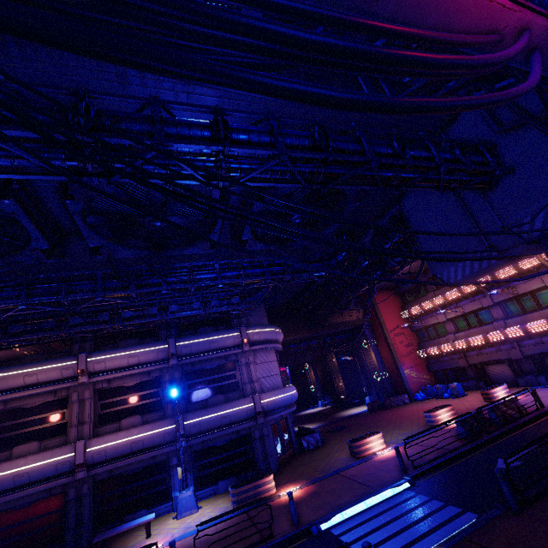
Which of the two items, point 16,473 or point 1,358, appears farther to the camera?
point 1,358

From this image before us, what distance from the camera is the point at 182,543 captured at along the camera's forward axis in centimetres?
1134

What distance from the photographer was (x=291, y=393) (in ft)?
65.4

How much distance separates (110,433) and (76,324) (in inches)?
254

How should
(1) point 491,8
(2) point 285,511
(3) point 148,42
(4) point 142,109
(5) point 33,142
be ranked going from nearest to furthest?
(3) point 148,42
(1) point 491,8
(5) point 33,142
(4) point 142,109
(2) point 285,511

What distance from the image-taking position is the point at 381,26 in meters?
2.37

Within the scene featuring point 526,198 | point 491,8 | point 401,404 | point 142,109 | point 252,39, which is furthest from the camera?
point 401,404

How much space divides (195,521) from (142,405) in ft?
22.7

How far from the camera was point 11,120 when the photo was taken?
226 cm

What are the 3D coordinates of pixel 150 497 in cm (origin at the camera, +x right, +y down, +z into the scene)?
(-693, 1253, 1534)

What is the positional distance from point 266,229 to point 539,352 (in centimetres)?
2941

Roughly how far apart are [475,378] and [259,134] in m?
31.8

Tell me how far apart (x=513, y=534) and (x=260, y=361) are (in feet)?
49.1

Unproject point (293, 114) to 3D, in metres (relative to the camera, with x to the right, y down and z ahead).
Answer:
(0.62, -5.13, 8.80)

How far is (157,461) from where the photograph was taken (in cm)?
1602

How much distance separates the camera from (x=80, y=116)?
1.92 meters

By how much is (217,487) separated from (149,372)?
315 inches

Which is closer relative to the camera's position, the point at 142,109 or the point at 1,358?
the point at 142,109

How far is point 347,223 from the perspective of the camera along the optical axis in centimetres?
292

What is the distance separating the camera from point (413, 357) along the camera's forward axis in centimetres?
3145

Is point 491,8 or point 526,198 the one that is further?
point 526,198

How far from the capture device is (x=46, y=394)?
1579 cm

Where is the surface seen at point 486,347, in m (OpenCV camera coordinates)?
(19.96, 6.87, 25.70)
